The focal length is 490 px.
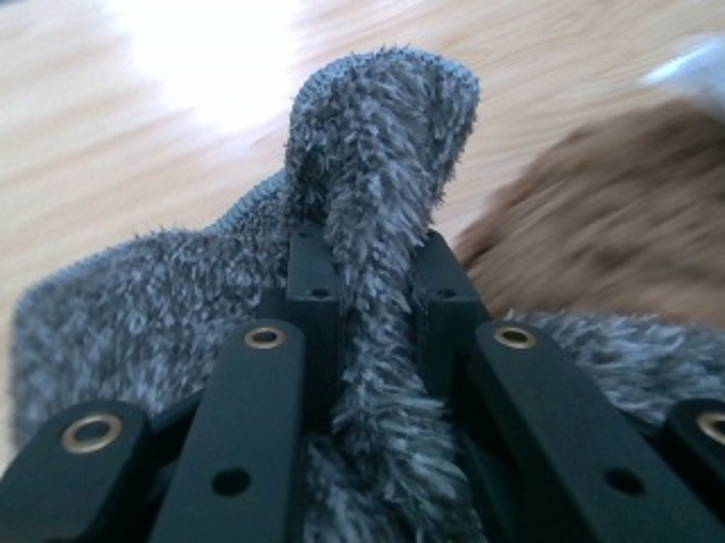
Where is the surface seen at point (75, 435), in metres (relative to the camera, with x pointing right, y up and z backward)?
(-0.036, -0.021, -0.059)

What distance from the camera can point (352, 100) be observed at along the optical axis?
4.32 inches

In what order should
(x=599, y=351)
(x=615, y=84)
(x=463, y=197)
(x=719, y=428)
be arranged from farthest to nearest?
1. (x=615, y=84)
2. (x=463, y=197)
3. (x=599, y=351)
4. (x=719, y=428)

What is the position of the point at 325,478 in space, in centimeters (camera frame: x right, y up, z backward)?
(-0.6, -3.5, -8.2)

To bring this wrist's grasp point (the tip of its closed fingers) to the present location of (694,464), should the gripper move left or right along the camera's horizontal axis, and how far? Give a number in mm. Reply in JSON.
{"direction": "right", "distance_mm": 41}

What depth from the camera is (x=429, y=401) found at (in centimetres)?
8.5

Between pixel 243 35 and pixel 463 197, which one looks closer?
pixel 463 197

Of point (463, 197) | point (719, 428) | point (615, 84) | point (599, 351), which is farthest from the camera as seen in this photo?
point (615, 84)

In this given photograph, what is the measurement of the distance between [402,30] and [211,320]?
0.26 m

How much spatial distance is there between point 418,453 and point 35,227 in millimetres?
234

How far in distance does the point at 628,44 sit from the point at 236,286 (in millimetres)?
300

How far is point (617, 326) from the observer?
100 millimetres

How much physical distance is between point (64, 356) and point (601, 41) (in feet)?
1.09

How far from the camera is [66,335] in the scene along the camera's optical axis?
0.12 meters

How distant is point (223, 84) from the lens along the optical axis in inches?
11.16

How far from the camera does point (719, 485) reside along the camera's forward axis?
0.186 feet

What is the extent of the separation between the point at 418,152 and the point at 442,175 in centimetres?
1.2

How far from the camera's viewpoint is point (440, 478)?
0.07 meters

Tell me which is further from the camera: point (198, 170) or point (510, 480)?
point (198, 170)

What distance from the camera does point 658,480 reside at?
0.173 ft

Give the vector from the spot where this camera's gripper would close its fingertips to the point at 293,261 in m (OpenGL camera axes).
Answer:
(-0.011, -0.003, 0.012)

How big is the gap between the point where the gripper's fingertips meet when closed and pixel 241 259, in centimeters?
4.0

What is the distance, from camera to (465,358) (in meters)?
0.08

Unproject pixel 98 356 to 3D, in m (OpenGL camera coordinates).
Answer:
(-0.064, -0.021, -0.115)

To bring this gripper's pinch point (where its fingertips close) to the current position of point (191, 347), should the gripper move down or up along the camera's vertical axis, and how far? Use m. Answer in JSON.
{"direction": "down", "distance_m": 0.023}

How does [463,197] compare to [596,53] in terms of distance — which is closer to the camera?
[463,197]
